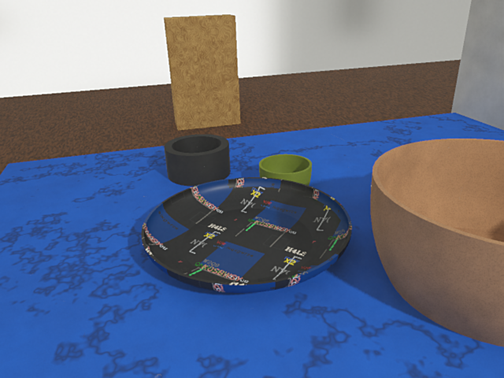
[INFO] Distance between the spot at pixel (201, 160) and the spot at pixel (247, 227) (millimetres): 150
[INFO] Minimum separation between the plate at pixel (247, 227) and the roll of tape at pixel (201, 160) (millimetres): 53
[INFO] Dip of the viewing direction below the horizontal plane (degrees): 26
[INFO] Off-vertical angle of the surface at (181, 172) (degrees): 0
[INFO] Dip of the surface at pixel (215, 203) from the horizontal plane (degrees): 20
